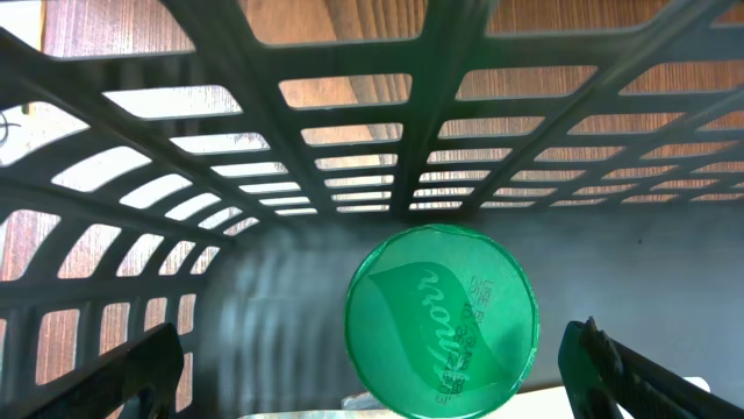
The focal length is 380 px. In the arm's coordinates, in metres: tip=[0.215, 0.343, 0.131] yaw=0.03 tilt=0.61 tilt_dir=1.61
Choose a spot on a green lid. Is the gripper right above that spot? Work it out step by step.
Green lid: pixel (443, 321)
Where the gripper would land: (370, 325)
Offset right in the picture ≈ 0.025 m
Offset up in the picture ≈ 0.001 m
Picture right, in the arm's axes = (cos(yaw), sin(yaw)) = (cos(0.03), sin(0.03)) = (1.000, 0.030)
Picture up, in the arm's axes = (-sin(yaw), cos(yaw)) = (-0.030, 1.000)
Move = offset right × picture right + offset up × picture up = 0.025 × (1.000, 0.030) + 0.001 × (-0.030, 1.000) = (0.025, 0.002) m
Goal = tip + move = (0.215, 0.343) + (0.025, 0.002) = (0.240, 0.345) m
Length of the move = √(0.025² + 0.002²) = 0.025 m
Lined up (within 0.02 m)? 0.025 ≥ 0.02, so no
